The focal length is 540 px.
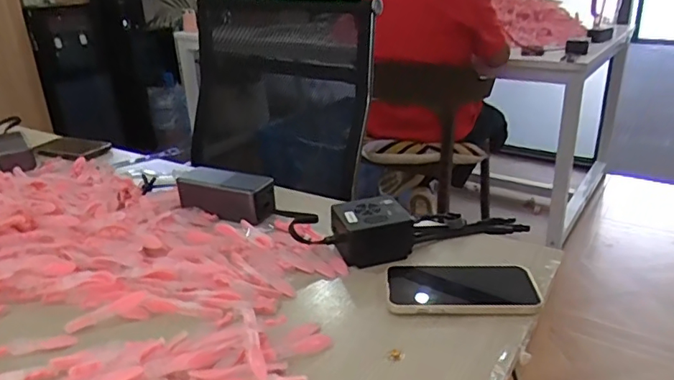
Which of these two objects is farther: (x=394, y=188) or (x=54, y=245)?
(x=394, y=188)

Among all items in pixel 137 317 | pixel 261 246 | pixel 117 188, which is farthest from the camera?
pixel 117 188

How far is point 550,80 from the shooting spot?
1755mm

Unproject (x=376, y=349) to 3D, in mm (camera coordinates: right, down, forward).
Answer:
(34, 140, 474)

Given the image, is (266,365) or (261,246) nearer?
(266,365)

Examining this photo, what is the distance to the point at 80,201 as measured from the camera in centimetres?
71.8

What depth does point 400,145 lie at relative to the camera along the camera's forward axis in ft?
5.427

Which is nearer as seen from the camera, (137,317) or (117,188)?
(137,317)

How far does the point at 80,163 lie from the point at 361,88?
1.668 ft

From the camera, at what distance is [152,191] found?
30.89 inches

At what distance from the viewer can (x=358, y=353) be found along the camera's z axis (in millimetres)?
472

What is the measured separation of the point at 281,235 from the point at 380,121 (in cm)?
102.2

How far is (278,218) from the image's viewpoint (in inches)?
26.62

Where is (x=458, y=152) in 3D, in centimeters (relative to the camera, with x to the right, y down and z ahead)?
(37.8, -11.5, 167.5)

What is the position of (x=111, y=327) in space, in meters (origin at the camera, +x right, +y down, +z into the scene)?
(-0.213, 0.130, 0.510)

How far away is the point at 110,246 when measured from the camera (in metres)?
0.618

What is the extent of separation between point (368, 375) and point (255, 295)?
0.143 meters

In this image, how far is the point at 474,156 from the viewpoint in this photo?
165.9 centimetres

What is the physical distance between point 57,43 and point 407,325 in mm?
2572

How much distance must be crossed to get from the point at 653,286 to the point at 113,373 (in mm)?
1807

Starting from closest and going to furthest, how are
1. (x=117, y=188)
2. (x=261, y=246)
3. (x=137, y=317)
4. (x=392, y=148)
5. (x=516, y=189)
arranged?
(x=137, y=317) < (x=261, y=246) < (x=117, y=188) < (x=392, y=148) < (x=516, y=189)

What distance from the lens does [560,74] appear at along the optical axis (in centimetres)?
175.6

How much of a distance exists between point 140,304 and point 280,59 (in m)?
1.599
